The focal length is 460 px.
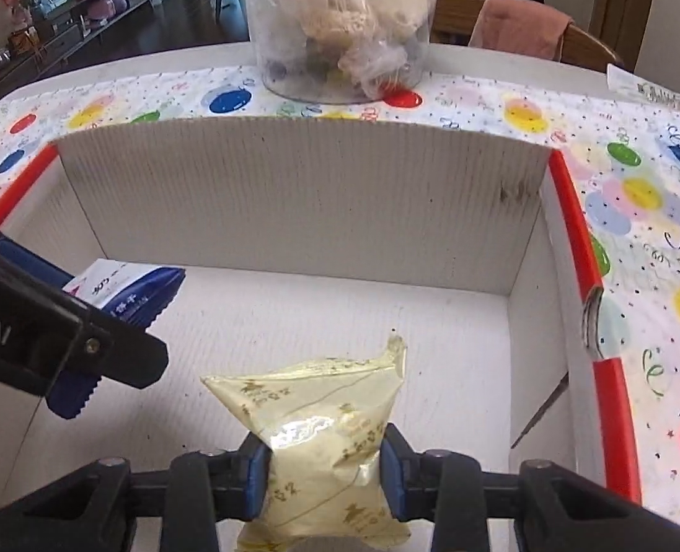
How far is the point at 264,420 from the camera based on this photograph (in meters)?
0.117

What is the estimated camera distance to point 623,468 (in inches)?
3.94

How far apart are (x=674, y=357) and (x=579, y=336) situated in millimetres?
159

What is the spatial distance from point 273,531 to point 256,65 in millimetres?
549

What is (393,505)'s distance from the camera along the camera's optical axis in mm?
96

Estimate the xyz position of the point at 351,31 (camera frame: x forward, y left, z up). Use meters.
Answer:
(0.391, -0.011, 0.231)

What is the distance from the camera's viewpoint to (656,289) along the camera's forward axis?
0.895 feet

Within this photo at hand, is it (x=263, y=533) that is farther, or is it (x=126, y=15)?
(x=126, y=15)

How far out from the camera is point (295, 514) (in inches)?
4.36

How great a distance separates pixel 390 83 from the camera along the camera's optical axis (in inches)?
17.57

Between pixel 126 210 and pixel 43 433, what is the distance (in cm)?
14.7

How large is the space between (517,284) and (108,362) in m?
0.217

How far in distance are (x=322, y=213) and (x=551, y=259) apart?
124 millimetres

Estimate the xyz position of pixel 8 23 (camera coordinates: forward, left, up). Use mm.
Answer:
(2204, 2226, 1823)

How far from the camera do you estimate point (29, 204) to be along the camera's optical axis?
215 mm

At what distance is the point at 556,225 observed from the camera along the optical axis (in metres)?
0.181

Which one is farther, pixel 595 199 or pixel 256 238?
pixel 595 199

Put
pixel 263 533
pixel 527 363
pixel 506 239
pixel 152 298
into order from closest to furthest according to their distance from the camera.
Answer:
pixel 263 533, pixel 152 298, pixel 527 363, pixel 506 239

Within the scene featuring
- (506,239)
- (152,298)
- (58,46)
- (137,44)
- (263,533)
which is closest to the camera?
(263,533)

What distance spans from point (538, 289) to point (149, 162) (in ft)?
0.711

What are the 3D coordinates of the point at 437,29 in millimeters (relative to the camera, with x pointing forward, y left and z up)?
(760, -180, 462)

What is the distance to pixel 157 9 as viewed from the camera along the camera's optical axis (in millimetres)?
3556

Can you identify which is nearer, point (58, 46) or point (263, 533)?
point (263, 533)
